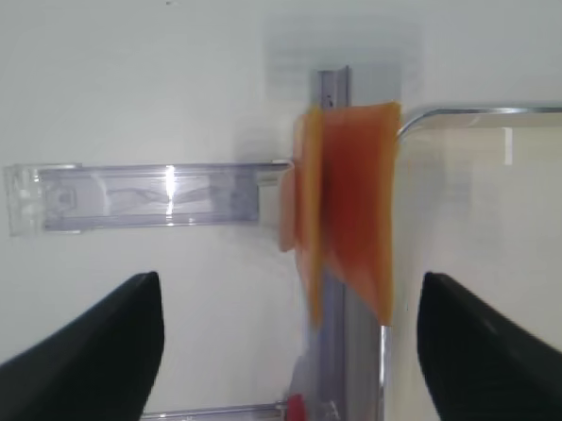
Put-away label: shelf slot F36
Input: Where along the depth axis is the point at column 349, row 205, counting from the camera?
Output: 204 mm
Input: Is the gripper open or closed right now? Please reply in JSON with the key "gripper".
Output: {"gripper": "open"}
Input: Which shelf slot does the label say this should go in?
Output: The label says it should go in slot F36.
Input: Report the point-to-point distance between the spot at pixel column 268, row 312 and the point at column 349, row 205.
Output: 104 mm
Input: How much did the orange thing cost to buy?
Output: Can't tell from the photo.
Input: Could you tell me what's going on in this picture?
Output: An orange object with two upright, flap-like sides sits among clear plastic strips on a pale surface, with two blurry dark shapes near the bottom corners.
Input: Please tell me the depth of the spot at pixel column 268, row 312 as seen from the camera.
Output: 279 mm
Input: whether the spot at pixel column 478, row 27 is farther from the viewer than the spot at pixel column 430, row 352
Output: Yes
